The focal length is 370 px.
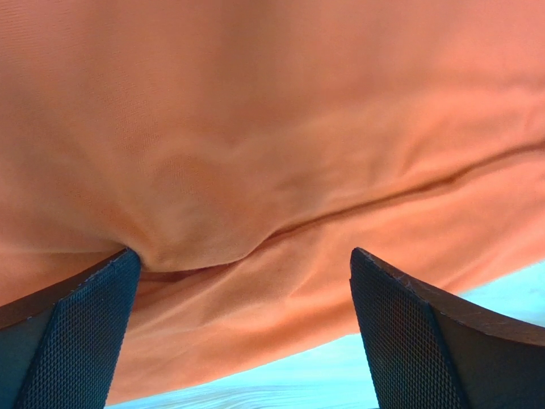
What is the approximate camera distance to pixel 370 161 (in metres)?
0.166

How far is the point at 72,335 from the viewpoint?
8.9 cm

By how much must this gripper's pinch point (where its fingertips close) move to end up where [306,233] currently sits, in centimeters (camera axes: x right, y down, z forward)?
(2.8, -0.6, 3.0)

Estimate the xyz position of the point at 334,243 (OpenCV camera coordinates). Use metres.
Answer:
(0.030, 0.020, 0.188)

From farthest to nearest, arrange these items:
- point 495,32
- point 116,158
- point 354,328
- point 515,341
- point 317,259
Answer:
point 354,328 > point 317,259 > point 495,32 > point 116,158 > point 515,341

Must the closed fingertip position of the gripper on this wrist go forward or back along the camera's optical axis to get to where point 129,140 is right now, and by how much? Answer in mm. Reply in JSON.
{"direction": "back", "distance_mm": 27}

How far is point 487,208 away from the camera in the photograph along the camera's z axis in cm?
21.9

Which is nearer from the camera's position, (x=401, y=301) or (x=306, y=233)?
(x=401, y=301)

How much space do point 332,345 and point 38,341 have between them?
20.7 cm

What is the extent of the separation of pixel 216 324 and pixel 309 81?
128 mm

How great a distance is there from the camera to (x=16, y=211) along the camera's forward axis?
0.394 ft

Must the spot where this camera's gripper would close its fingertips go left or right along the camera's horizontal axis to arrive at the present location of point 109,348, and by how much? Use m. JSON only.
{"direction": "left", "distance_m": 0.040}

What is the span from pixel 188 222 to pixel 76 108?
2.39 inches

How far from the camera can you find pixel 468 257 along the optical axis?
237 millimetres

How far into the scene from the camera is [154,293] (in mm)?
164

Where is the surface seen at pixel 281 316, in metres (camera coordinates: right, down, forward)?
(0.005, 0.063, 0.209)

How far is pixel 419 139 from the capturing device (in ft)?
0.555

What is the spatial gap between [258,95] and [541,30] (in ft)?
0.402

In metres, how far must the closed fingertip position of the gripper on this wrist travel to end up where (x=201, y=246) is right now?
0.022

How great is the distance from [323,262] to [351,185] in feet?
0.152

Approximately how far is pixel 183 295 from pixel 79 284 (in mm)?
74

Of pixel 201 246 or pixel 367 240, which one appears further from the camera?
pixel 367 240

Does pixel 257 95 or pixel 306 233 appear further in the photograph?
pixel 306 233

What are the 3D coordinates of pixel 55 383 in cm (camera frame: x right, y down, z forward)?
(-5.0, 4.2, 8.1)

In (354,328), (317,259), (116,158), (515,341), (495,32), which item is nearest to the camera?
(515,341)

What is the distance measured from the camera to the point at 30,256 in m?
0.132

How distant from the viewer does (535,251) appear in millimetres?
264
